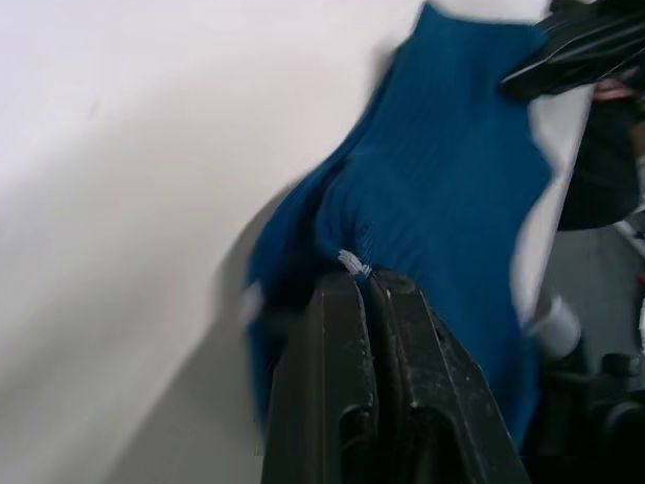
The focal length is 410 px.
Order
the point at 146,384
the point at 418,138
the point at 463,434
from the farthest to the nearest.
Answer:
the point at 418,138 > the point at 146,384 > the point at 463,434

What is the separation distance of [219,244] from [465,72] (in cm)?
13.0

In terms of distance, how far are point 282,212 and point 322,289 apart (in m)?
0.039

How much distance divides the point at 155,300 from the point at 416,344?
76 millimetres

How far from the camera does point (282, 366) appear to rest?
0.212ft

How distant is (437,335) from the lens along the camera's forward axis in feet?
0.222

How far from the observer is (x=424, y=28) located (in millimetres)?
177

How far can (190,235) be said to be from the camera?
4.76 inches

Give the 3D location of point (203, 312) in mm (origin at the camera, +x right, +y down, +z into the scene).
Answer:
(-33, 20, 116)

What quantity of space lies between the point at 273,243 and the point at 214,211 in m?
0.031

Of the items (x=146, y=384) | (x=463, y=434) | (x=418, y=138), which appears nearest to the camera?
(x=463, y=434)

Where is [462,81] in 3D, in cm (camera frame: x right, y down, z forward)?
(6.0, -6.9, 17.6)

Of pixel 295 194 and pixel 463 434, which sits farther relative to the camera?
pixel 295 194

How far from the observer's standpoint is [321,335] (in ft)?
0.214

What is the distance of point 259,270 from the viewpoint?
0.103 meters

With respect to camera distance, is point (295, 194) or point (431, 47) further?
point (431, 47)

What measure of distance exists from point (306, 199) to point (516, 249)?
4.43 inches

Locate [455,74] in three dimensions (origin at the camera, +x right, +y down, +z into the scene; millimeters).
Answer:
(56, -71, 175)

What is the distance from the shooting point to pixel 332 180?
0.385 ft

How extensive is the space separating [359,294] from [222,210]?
6.8 centimetres

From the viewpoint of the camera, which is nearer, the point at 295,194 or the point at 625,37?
the point at 295,194

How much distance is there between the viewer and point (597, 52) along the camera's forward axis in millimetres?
180

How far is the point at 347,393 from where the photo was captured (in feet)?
0.187
